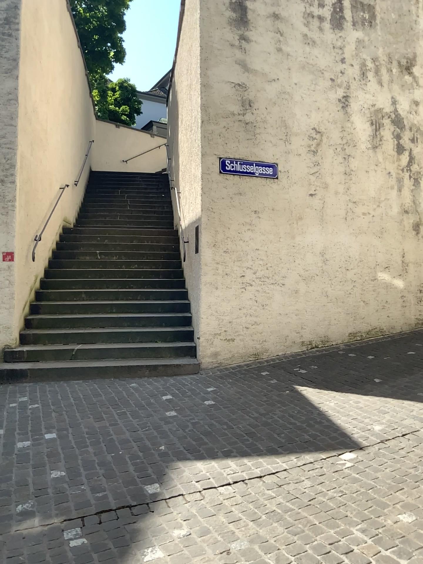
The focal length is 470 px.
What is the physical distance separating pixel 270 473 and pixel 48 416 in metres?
2.20

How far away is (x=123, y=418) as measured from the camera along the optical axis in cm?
433

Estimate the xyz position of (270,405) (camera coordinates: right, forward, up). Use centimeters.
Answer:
(58, 463, -123)

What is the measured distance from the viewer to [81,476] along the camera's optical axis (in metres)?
3.30

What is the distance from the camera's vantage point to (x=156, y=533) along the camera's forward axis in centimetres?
261

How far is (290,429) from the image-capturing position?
4062 millimetres

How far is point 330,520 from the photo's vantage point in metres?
2.66

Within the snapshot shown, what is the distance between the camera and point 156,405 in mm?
4691

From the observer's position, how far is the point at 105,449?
3.71 m

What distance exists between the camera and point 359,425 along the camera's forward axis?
4086 mm

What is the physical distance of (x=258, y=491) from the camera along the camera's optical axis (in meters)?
3.06

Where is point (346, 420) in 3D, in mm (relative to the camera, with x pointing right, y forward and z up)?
(1190, 4188, -1252)

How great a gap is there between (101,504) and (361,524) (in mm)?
1559

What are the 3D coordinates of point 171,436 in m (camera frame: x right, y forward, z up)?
(-0.34, 3.98, -1.32)
